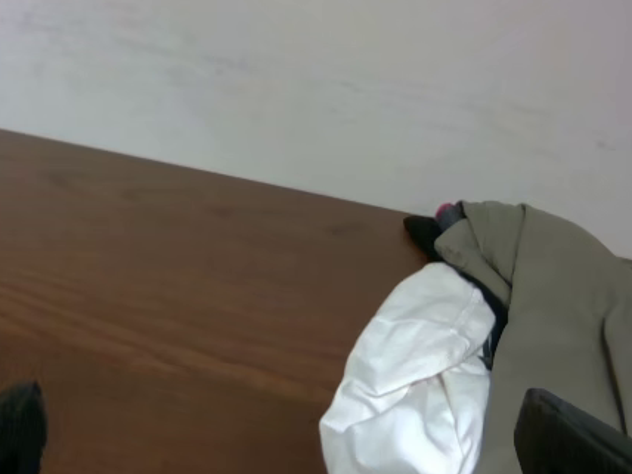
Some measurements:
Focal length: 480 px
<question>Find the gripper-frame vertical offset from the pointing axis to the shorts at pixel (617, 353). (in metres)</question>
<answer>Down 0.135 metres</answer>
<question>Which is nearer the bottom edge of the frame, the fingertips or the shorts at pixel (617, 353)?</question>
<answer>The fingertips</answer>
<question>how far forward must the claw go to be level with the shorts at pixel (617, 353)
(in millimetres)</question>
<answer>Approximately 205 millimetres</answer>
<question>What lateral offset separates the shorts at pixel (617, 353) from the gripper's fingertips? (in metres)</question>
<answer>Right 0.237 metres</answer>
